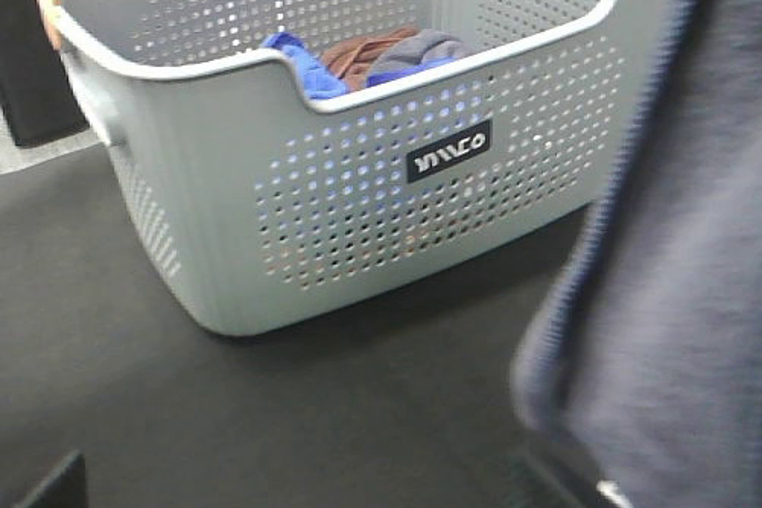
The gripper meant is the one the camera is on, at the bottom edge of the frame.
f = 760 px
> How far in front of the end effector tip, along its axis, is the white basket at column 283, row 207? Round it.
0.32 m.
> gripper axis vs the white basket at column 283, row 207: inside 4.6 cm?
Yes.
